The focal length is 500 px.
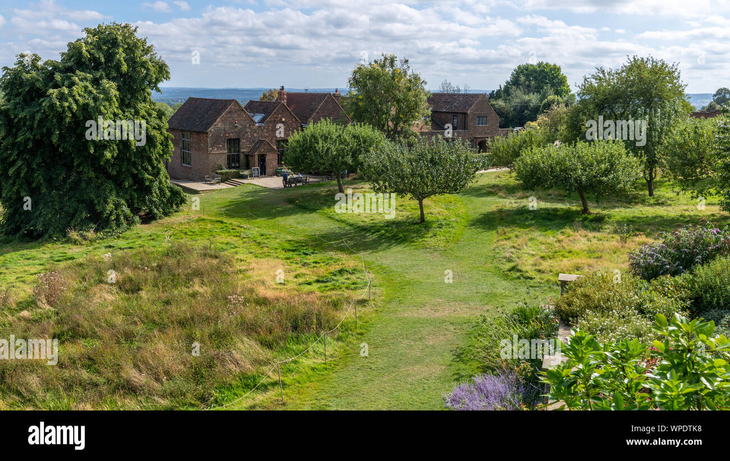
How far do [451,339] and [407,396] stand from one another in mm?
3718

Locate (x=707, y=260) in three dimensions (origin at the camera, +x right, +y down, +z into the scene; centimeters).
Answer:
(1032, 91, 1502)

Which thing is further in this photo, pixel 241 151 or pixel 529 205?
pixel 241 151

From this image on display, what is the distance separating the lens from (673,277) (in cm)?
1428

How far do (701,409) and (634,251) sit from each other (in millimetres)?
12908

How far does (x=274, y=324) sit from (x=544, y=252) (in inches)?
552

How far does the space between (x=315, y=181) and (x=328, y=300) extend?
30134 mm

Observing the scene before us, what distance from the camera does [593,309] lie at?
12.7 meters

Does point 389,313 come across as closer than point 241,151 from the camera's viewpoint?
Yes

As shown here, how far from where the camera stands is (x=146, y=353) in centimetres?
1427

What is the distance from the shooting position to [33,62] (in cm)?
3075

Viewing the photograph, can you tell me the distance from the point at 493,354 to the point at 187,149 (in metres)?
46.9

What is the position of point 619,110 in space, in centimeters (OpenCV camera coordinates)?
(2066, -977, 4050)

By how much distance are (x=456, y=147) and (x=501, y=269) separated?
1250 cm

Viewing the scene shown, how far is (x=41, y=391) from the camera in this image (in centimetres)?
1296

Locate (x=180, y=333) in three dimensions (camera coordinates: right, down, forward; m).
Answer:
(-5.89, 3.30, 15.91)

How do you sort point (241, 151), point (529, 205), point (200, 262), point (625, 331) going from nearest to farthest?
point (625, 331), point (200, 262), point (529, 205), point (241, 151)

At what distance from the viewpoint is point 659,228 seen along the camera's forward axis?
27562 mm

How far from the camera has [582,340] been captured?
602cm

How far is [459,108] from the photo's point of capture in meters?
64.8

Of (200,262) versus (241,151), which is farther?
(241,151)

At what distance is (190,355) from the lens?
14352mm

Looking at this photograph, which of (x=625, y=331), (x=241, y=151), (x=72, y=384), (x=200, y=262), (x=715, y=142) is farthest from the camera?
(x=241, y=151)
